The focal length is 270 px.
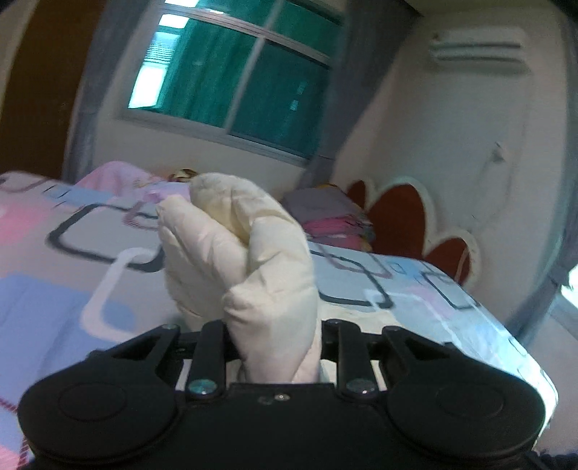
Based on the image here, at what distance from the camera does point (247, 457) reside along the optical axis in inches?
1.56

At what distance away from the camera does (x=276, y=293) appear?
3.89 inches

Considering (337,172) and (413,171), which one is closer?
(413,171)

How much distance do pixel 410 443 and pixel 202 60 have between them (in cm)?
233.0

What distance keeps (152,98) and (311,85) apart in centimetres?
132.5

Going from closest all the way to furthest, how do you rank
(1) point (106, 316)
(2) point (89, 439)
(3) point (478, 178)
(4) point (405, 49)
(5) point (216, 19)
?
(2) point (89, 439), (1) point (106, 316), (3) point (478, 178), (5) point (216, 19), (4) point (405, 49)

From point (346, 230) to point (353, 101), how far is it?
1.190 m

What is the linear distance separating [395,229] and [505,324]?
3.334 ft

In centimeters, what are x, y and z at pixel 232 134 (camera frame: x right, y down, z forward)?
(-40.2, -92.0, 203.0)

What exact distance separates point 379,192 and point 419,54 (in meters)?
1.415

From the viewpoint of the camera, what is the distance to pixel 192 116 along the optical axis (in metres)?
1.868

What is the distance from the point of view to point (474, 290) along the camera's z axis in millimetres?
1193

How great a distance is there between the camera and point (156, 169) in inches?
74.29

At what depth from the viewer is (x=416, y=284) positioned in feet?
2.957

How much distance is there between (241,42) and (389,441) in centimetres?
238.5

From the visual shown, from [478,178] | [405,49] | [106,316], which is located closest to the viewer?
[106,316]

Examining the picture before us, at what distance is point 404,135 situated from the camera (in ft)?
6.243

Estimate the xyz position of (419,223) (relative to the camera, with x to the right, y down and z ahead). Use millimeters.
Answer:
(890, -157, 1593)

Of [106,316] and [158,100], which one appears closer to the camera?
[106,316]

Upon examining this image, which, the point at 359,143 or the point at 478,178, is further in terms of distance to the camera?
the point at 359,143

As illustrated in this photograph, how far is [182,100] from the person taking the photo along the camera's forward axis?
1785 millimetres

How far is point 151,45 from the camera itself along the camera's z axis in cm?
148.6

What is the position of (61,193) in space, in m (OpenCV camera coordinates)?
(-0.624, -0.155, 0.562)
